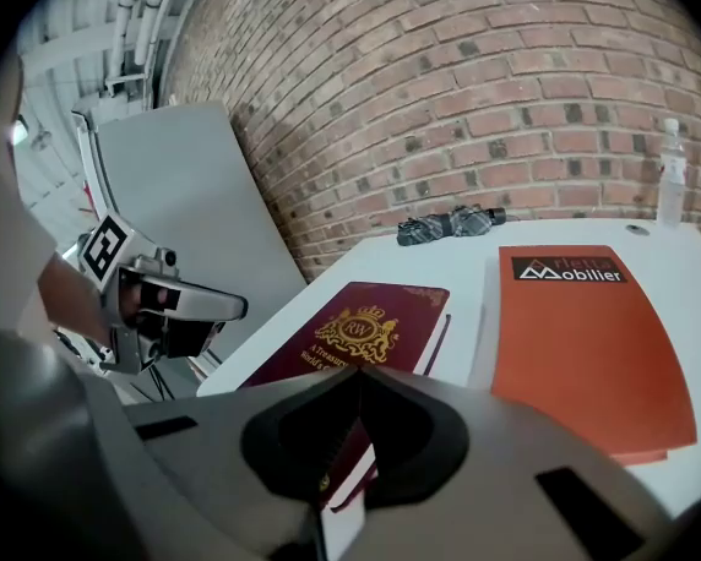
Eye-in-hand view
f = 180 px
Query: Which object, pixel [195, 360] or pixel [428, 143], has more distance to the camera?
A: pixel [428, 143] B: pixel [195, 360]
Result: B: pixel [195, 360]
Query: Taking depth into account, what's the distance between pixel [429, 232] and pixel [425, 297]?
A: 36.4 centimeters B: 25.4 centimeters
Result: B: 25.4 centimeters
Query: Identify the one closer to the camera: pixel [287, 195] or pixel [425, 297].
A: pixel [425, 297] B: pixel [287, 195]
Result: A: pixel [425, 297]
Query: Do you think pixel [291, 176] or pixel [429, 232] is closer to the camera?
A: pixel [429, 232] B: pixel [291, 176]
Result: A: pixel [429, 232]
